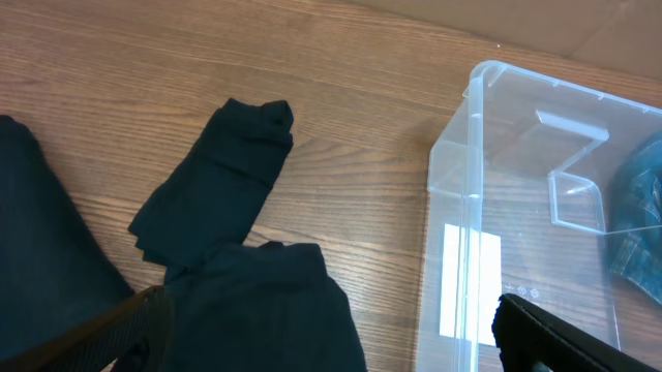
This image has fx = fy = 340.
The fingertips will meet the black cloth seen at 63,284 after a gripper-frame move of 220 mm left, 120 mm down and 138 mm forward.
